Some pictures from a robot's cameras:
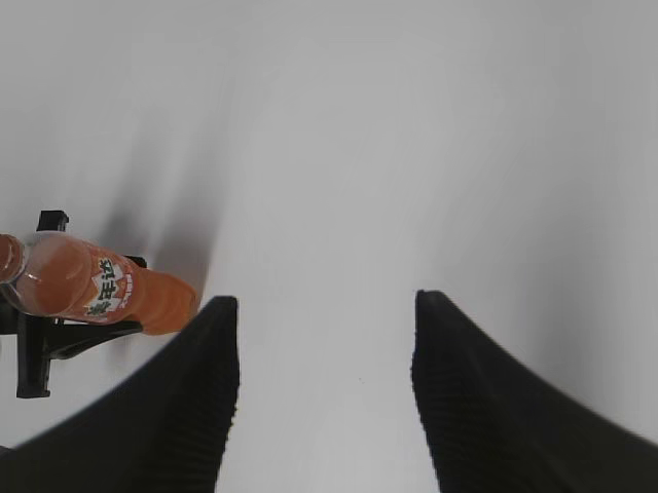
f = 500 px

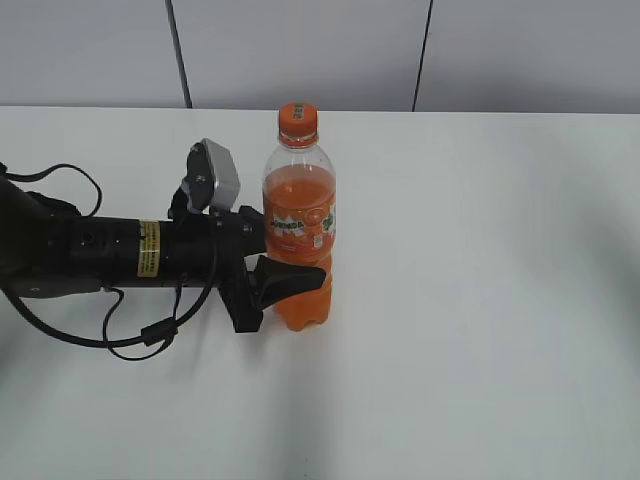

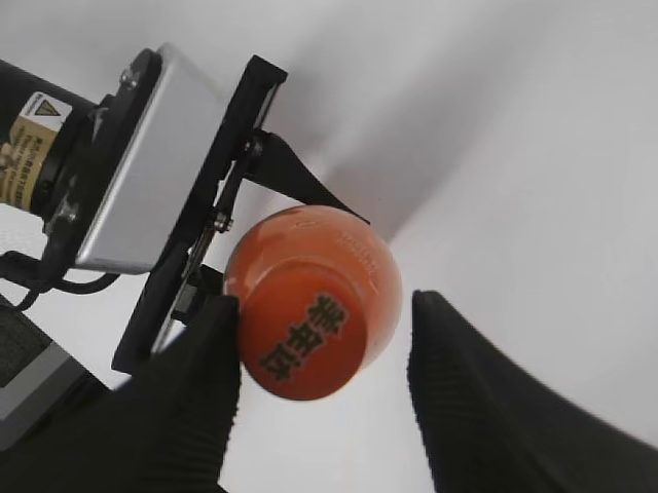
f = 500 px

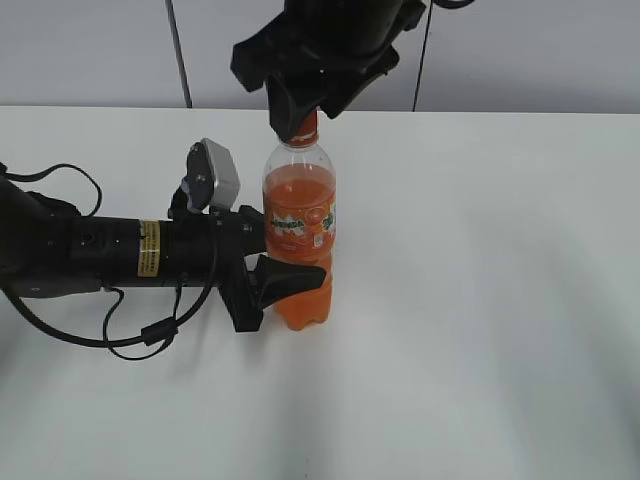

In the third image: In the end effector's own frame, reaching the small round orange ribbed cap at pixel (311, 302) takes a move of 3 millimetres to the left, 13 millimetres up and 7 millimetres back.
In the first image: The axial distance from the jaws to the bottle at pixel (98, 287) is 230 millimetres.
